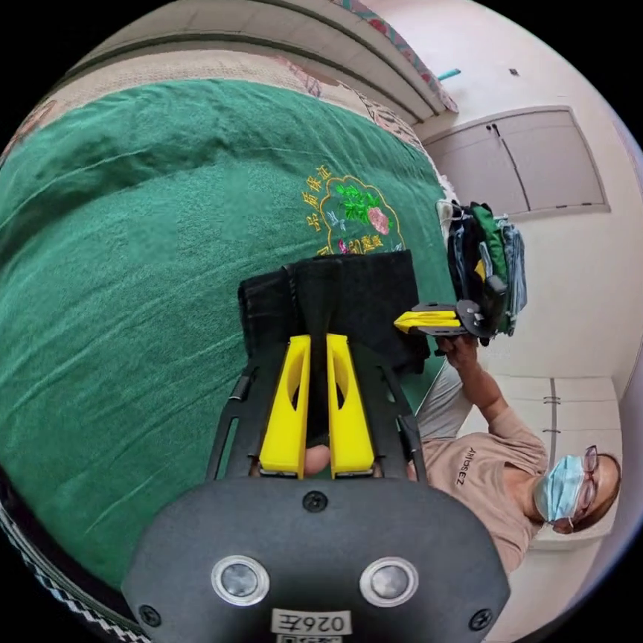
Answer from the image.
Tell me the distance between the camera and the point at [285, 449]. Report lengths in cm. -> 6.2
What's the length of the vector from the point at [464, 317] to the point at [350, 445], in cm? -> 26.7
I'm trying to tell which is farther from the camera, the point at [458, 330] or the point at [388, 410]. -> point at [458, 330]
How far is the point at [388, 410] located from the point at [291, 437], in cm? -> 3.9
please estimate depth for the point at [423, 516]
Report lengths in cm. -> 3.6
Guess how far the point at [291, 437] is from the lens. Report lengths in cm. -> 6.6
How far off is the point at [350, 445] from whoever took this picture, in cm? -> 6.4
